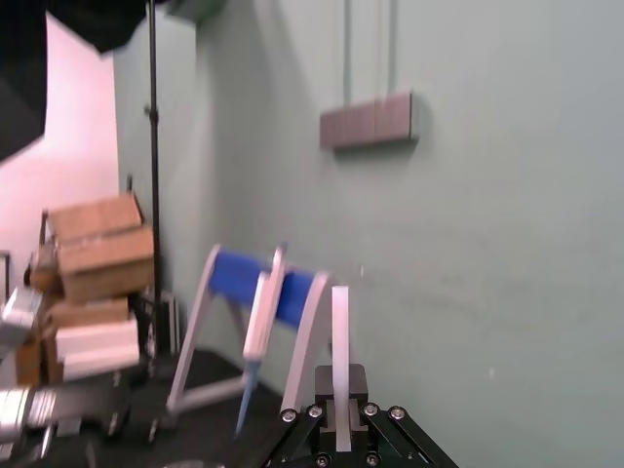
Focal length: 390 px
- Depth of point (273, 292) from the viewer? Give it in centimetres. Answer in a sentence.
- From the viewpoint of this photo, point (273, 292) is 47.9 centimetres away.
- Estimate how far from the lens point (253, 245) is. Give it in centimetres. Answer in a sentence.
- By my estimate, point (253, 245) is 125.3 centimetres from the camera.
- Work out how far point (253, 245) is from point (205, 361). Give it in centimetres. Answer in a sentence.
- Point (205, 361) lies at a distance from point (253, 245) of about 48.4 centimetres.
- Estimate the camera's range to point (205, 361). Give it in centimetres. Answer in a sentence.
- Seen from the camera, point (205, 361) lies at a depth of 84.0 centimetres.
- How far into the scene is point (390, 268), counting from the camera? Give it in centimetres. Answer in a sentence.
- Point (390, 268) has a depth from the camera of 83.7 centimetres.
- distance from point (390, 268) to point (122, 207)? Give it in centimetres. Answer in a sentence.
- The direct distance between point (390, 268) and point (122, 207) works out to 143.0 centimetres.
